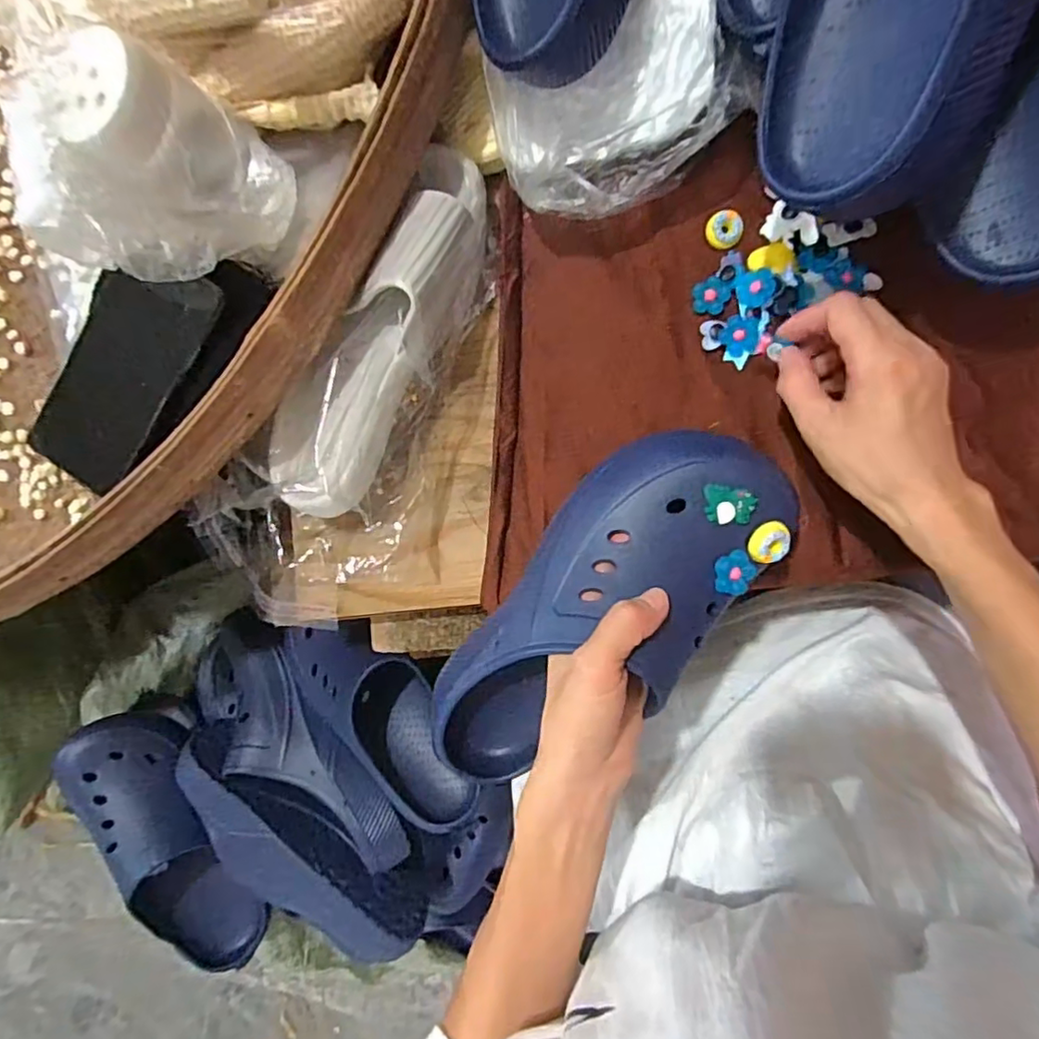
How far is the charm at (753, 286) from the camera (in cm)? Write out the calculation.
Edges: (734, 286), (778, 286)
Actual span ≈ 2.9 cm
Span in the image = 778 - 734 = 44 px
Focal length ≈ 600 px
Depth = focal length · actual span / span in the image = 600 · 2.9 / 44 = 39.5 cm
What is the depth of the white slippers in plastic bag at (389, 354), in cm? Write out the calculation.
Edges: (483, 178), (291, 510)
Actual span ≈ 25.7 cm
Span in the image = √((483 - 291)² + (510 - 178)²) = 384 px
Depth = focal length · actual span / span in the image = 600 · 25.7 / 384 = 40.2 cm
